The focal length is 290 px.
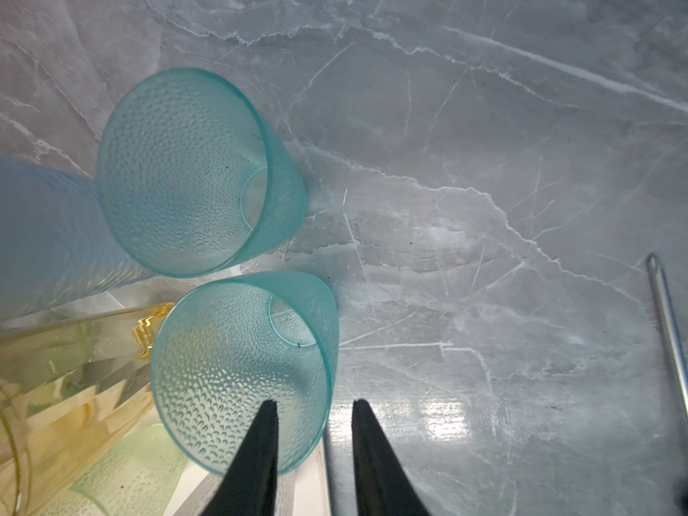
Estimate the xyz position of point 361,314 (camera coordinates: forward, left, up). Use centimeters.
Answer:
(22.6, -1.2, -4.0)

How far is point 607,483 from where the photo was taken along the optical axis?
220 millimetres

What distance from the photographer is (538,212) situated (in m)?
0.21

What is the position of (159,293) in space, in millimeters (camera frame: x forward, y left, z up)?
(240, 161, -29)

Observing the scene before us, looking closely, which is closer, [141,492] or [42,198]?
[42,198]

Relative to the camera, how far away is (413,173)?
21.4 centimetres

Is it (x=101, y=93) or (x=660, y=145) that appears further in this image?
(x=101, y=93)

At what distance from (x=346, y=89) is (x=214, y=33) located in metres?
0.12

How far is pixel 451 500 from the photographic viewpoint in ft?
0.76

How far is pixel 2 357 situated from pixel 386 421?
8.90 inches

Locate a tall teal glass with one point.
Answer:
(242, 371)

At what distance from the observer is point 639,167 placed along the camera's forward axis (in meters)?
0.20

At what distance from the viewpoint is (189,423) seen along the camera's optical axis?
124 millimetres

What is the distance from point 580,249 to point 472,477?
0.17 meters

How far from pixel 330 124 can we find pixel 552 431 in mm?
261

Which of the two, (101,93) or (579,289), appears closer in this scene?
(579,289)

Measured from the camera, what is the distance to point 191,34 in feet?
0.72

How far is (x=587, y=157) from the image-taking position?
0.670 feet
